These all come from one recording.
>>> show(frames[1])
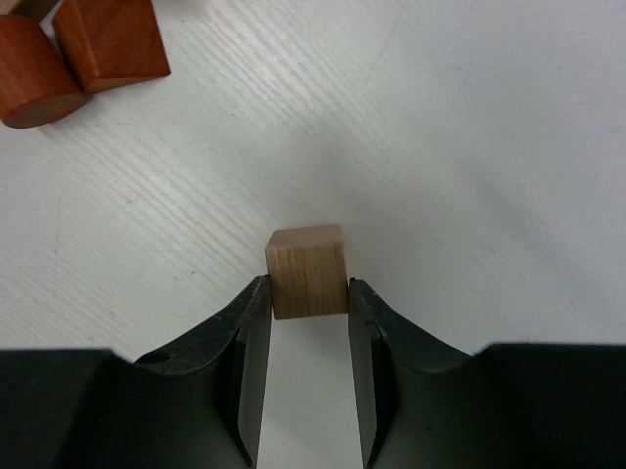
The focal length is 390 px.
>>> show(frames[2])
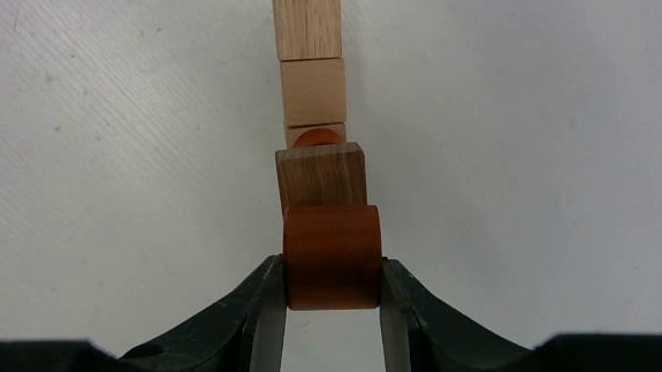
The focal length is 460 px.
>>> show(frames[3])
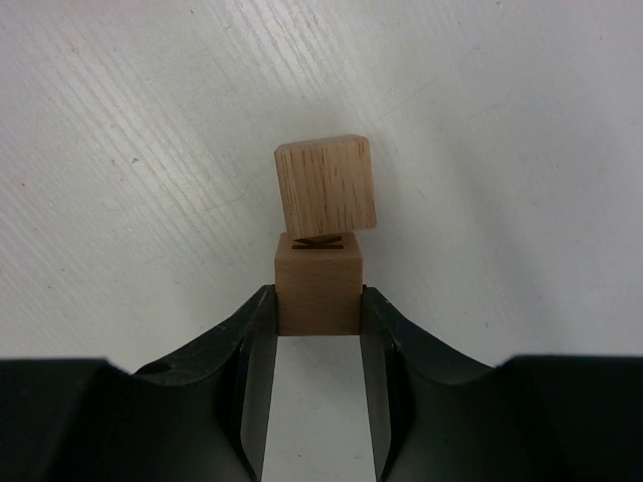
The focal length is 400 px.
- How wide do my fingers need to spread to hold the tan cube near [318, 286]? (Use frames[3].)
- 0.029 m
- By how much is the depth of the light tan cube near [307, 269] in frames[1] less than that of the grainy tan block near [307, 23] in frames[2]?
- 0.058 m
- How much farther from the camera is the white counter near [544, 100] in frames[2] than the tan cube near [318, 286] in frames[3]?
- 0.126 m
